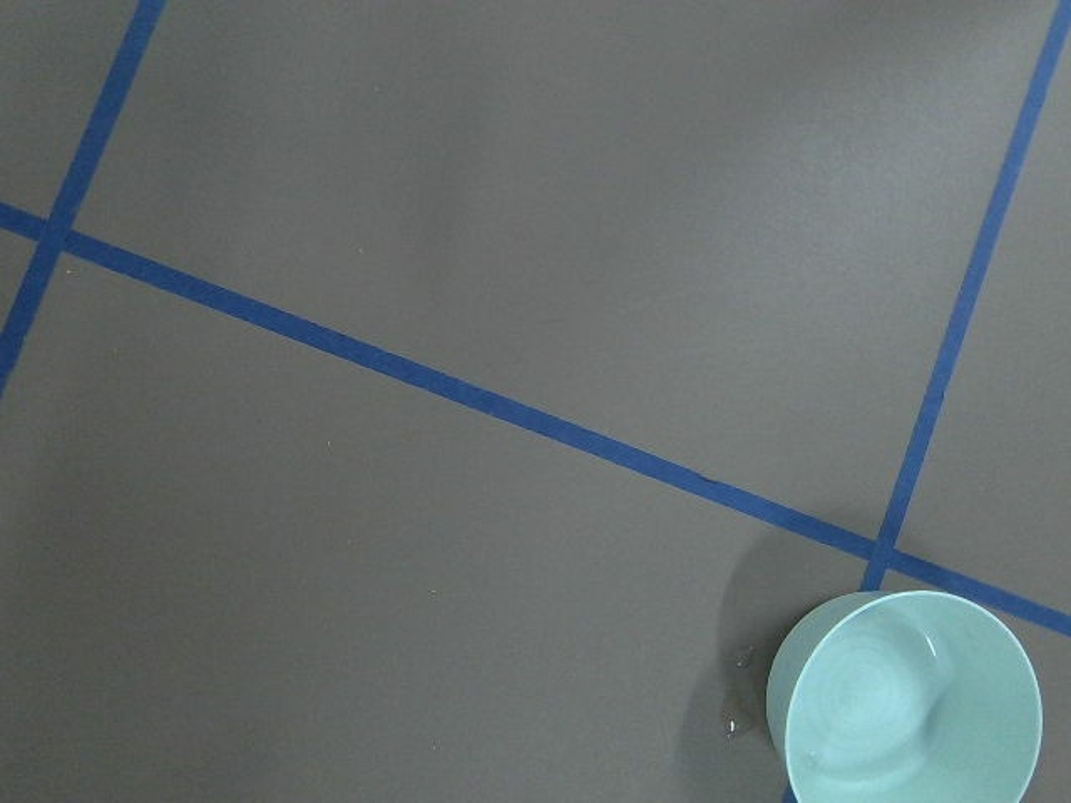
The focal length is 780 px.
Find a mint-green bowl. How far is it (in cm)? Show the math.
Location: (906, 698)
Opposite edges: (768, 696), (1040, 696)
Size in the image = 1040 - 768 = 272 px
Physical size ≈ 11.7 cm
Depth = focal length × physical size / size in the image = 780 × 11.7 / 272 = 33.6 cm
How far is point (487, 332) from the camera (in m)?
0.351
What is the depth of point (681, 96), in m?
0.361
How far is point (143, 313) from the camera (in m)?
0.333
